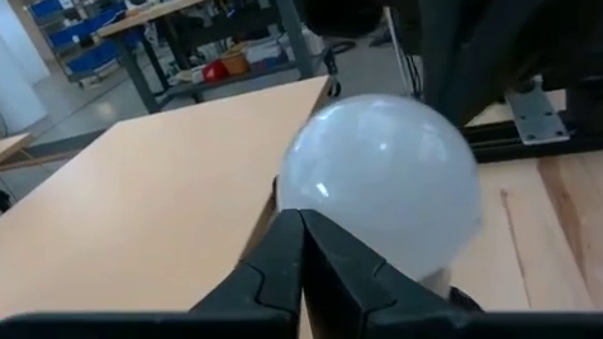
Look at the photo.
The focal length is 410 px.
For this image, determine the depth of the spot at pixel (357, 299). Answer in cm.
6.4

Measure the spot at pixel (357, 299) to the spot at pixel (395, 125), straight line. Answer in cm.
6.9

Say whether the spot at pixel (395, 125) is located less than 8 cm from the camera that shot this.
nope

Give the depth of the spot at pixel (580, 247) relative to the camera. Answer in cm.
41.0

